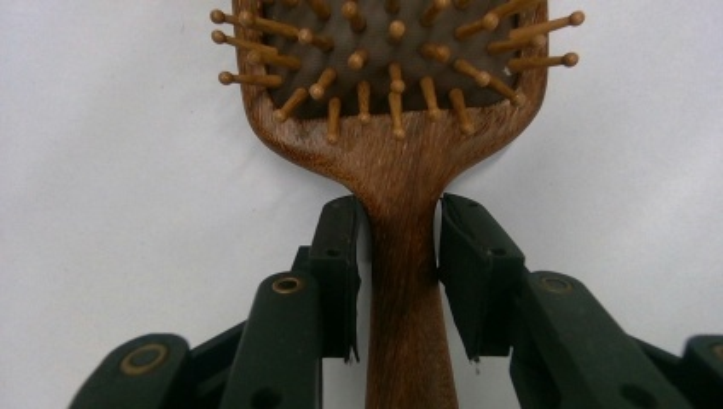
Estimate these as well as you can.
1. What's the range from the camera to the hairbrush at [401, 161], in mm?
83 mm
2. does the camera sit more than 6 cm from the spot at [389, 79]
Yes
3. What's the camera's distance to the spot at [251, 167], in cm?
11.5 cm
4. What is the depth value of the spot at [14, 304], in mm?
122 mm
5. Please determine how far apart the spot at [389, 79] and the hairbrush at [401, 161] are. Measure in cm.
1.8 cm
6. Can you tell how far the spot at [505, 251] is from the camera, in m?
0.070 m
